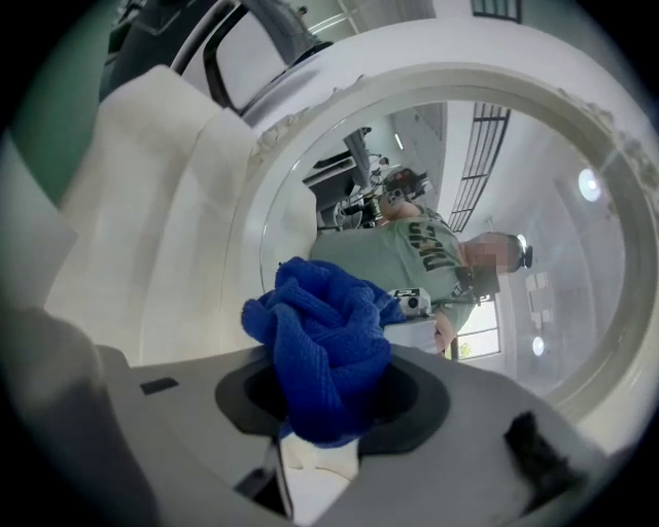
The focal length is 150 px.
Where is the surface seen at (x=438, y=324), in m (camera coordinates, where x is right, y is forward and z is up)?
(0.360, 0.448, -0.204)

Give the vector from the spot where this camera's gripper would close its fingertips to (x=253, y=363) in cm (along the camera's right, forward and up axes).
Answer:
(-3.3, -4.0, 0.2)

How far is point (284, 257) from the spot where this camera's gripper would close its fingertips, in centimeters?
50.0

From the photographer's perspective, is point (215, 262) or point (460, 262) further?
point (460, 262)

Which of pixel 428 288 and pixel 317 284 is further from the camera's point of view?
pixel 428 288

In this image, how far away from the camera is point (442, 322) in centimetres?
44.7

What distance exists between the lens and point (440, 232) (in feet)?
1.836

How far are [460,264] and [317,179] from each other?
2.764 feet

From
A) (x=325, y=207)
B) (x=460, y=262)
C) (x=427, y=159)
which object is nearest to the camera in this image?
(x=460, y=262)

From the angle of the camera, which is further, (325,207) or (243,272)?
(325,207)

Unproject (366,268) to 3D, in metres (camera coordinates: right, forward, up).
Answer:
(0.134, 0.597, -0.015)

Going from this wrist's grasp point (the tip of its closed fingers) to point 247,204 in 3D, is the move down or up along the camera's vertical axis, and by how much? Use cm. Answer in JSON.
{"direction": "up", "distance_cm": 15.0}

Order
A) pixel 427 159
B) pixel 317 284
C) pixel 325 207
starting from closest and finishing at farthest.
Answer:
pixel 317 284 < pixel 325 207 < pixel 427 159

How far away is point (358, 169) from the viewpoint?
804 mm

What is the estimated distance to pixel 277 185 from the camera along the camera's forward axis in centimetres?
24.1

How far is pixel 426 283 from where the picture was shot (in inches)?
19.75

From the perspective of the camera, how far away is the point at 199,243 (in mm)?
222

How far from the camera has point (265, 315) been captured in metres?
0.081

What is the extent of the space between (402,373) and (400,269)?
21.14 inches

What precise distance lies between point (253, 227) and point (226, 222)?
0.101 meters

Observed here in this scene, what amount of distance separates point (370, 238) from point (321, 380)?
2.015 ft

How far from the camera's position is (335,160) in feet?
2.419

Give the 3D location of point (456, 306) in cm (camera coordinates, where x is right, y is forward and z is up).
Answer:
(44.2, 45.4, -14.8)

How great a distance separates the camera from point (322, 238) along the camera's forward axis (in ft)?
2.423

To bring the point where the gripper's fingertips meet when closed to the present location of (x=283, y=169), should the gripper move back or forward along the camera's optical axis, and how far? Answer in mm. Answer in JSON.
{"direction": "forward", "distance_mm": 129}

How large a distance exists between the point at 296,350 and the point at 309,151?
291mm

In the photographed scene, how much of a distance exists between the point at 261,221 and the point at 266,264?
0.070 meters
